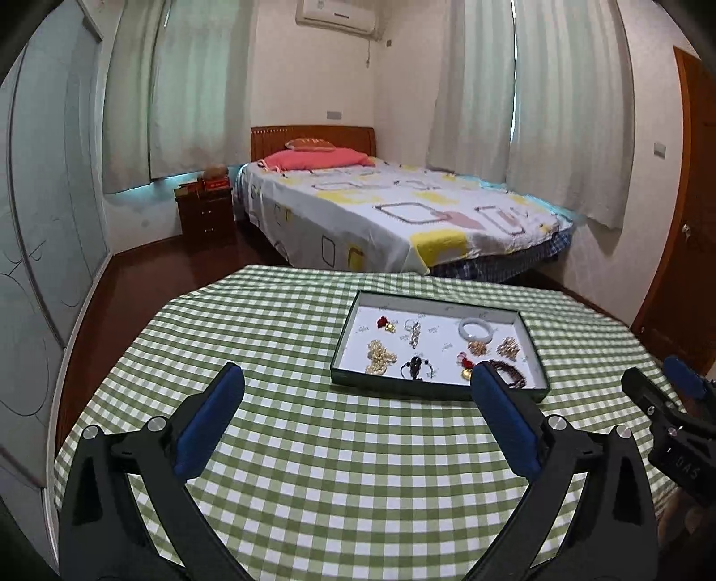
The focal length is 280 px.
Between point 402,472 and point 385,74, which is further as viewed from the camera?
point 385,74

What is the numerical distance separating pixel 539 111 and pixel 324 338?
188.8cm

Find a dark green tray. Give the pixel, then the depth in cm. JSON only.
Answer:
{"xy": [436, 392], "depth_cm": 34.5}

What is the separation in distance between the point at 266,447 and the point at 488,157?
206.3 centimetres

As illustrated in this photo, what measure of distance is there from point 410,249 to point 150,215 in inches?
91.55

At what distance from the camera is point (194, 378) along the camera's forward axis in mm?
355

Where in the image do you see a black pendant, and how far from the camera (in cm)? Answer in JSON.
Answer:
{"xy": [414, 368], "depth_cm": 39.2}

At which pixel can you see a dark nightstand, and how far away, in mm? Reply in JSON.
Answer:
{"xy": [206, 215], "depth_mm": 1857}

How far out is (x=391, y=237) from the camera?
2.403 ft

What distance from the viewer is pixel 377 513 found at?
0.215 meters

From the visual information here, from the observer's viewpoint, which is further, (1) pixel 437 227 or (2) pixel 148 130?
(2) pixel 148 130

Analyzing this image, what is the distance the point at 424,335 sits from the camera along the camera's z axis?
471 mm

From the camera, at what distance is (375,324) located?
49.6cm

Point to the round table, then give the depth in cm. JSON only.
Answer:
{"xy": [313, 447], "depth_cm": 28.6}

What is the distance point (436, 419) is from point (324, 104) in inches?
113.09

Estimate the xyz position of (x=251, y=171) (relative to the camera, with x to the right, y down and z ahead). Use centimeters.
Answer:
(-82.6, -90.0, 187.5)

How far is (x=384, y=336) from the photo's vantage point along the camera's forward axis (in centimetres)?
46.7

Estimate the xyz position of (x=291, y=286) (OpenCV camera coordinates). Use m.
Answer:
(-0.148, -0.003, 0.592)

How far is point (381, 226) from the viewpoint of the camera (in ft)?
2.507

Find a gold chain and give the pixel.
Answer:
[379,356]

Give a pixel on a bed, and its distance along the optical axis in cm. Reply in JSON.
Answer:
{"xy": [394, 215], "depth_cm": 87.1}

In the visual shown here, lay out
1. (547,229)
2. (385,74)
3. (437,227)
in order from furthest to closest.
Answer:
(385,74), (547,229), (437,227)

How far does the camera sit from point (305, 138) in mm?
2154
